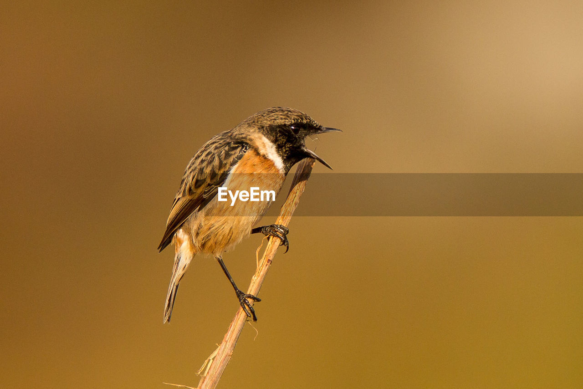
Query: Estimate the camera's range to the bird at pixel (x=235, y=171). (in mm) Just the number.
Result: 245
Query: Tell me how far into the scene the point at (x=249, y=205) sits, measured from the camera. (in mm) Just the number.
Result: 244
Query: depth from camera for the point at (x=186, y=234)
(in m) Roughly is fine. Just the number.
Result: 0.25
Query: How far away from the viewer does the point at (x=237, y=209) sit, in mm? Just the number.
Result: 246
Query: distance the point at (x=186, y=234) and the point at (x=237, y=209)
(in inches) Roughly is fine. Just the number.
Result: 1
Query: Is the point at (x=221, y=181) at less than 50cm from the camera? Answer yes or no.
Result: yes
